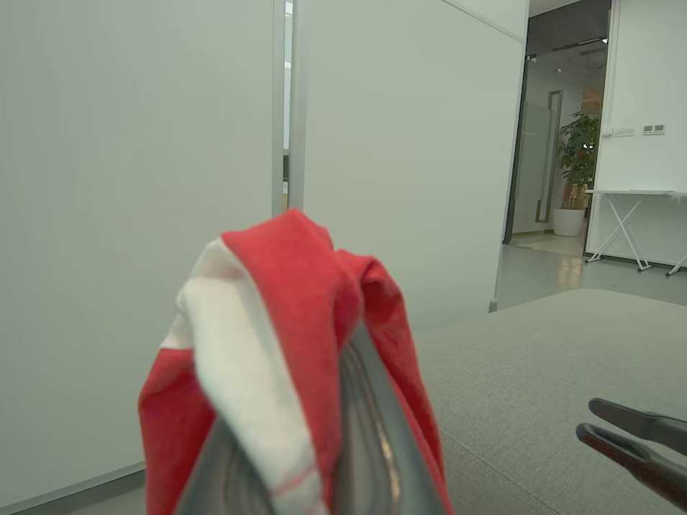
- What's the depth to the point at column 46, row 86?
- 486 mm
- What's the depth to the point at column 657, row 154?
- 3000 mm
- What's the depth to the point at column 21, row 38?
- 452 mm
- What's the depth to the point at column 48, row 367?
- 560 mm
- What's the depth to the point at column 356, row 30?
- 856 mm
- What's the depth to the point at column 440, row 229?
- 1204 mm
